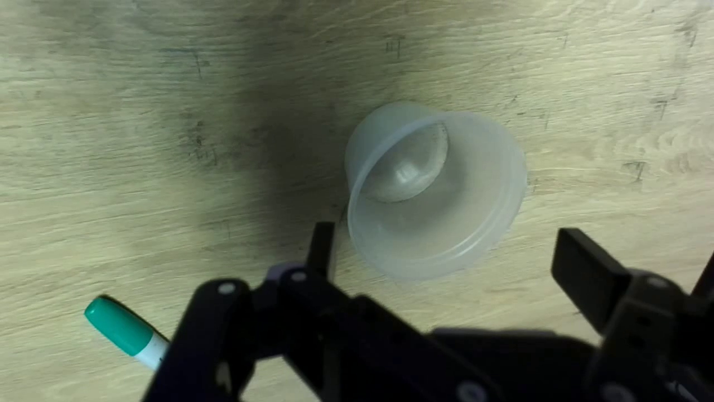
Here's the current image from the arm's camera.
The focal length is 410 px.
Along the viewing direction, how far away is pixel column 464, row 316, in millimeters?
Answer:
I'd estimate 434 mm.
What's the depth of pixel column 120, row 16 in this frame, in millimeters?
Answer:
Roughly 222 mm from the viewpoint.
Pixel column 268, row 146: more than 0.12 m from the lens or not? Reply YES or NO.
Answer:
YES
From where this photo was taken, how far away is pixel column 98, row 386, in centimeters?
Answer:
It's roughly 34.2 cm from the lens.
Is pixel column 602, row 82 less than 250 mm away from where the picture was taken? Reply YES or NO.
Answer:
NO
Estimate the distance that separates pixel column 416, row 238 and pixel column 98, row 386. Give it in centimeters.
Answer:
Estimated: 29.2 cm.
